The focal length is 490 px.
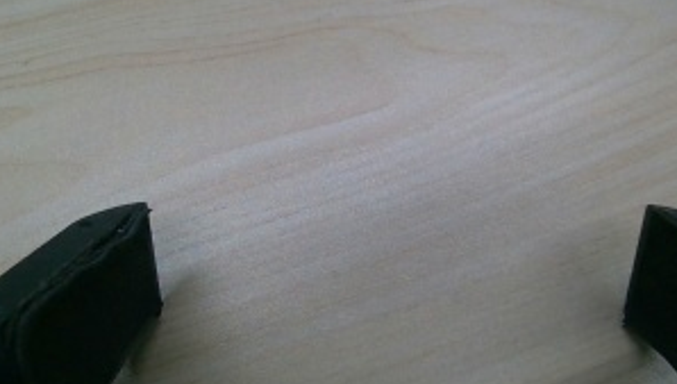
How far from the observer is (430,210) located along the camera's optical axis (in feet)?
0.354

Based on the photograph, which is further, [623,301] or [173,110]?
[173,110]

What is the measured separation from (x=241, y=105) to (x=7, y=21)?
0.073 metres

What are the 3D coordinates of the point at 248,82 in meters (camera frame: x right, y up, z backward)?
(-0.022, 0.027, -0.124)

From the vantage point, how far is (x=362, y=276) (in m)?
0.102

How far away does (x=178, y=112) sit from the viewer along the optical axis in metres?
0.121

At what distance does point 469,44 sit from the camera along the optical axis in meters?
0.129

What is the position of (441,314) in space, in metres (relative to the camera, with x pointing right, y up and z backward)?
(0.021, -0.024, -0.097)

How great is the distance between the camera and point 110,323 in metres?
0.073

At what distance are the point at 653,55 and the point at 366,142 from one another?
7.9 cm

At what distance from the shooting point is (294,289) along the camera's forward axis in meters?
0.101

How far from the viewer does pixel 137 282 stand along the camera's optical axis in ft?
0.265

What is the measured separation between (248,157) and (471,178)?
0.051 metres

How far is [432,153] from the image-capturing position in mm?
114

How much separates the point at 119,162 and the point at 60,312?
5.8 centimetres

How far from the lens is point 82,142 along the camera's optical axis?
11.8cm

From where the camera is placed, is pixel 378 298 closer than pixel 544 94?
Yes

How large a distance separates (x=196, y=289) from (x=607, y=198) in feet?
0.298

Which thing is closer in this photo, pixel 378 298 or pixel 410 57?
pixel 378 298

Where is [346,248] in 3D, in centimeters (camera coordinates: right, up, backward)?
(0.2, -1.2, -10.4)

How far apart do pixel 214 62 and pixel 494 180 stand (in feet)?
0.248
